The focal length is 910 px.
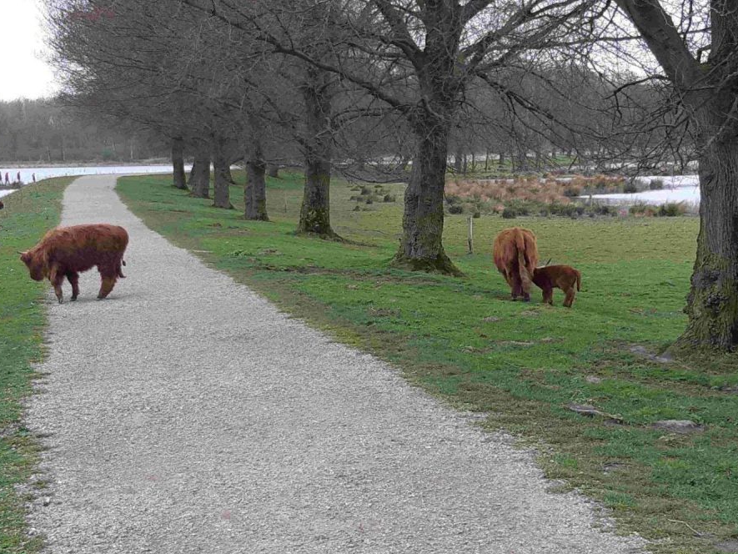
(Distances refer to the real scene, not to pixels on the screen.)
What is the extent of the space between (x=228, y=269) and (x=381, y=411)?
1059cm

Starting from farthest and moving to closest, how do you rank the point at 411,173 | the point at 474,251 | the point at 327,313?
the point at 474,251, the point at 411,173, the point at 327,313

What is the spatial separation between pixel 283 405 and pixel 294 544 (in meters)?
3.06

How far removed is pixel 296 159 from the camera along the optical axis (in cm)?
3283

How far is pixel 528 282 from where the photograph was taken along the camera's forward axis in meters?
15.1

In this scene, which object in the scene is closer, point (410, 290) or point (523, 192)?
point (410, 290)

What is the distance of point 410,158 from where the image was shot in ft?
59.9

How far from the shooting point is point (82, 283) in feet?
52.6

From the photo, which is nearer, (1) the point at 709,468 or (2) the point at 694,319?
(1) the point at 709,468

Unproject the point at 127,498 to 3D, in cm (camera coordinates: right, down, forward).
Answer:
(-151, 138, 572)

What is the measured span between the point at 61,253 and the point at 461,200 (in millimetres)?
41295

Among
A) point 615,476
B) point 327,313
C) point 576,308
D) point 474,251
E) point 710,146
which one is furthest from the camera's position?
point 474,251

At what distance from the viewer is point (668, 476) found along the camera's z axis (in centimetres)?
596

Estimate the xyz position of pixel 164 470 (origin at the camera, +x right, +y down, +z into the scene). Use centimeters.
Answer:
(-139, 132, 625)

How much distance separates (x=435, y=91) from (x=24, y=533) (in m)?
12.6

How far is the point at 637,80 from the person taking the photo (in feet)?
32.6

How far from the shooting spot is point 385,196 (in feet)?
183

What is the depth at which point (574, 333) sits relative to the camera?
11.6 m

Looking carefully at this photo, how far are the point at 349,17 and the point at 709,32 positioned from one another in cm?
642

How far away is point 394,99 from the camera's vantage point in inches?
673

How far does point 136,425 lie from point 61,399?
1280 mm

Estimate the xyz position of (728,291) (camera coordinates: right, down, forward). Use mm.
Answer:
(3867, 157, 9731)

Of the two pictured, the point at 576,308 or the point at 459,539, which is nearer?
the point at 459,539
